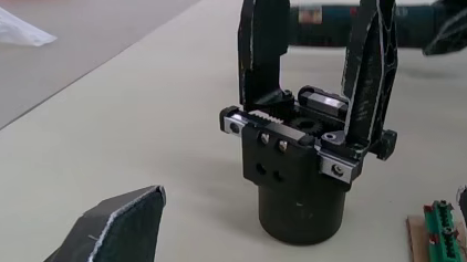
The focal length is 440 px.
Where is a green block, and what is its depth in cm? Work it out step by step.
Position in the image: (445, 252)
Edges: (429, 245), (456, 240)
Size in the image = √((456 − 429)² + (245 − 240)²) = 27 px
True size ≈ 1.3 cm
Depth = focal length × true size / size in the image = 440 × 1.3 / 27 = 21.2 cm
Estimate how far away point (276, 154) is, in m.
0.204
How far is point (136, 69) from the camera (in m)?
0.405
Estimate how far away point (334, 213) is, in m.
0.229
